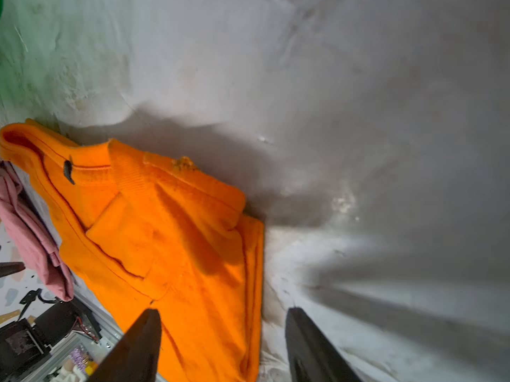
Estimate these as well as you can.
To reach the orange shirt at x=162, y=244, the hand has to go left.
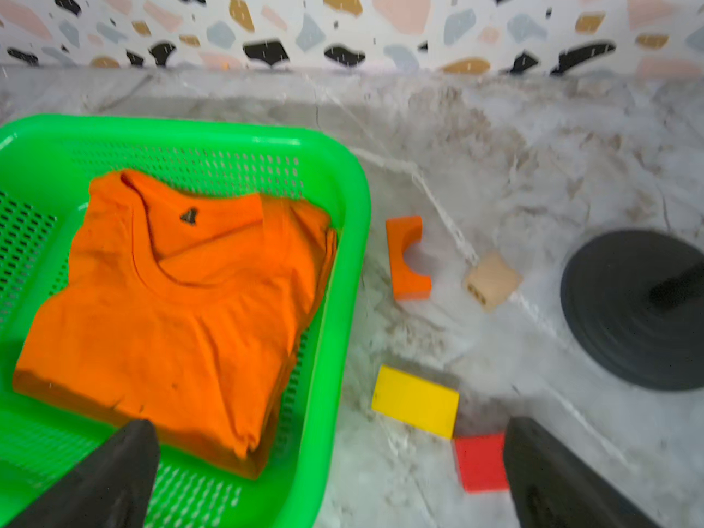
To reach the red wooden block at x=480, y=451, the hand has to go right.
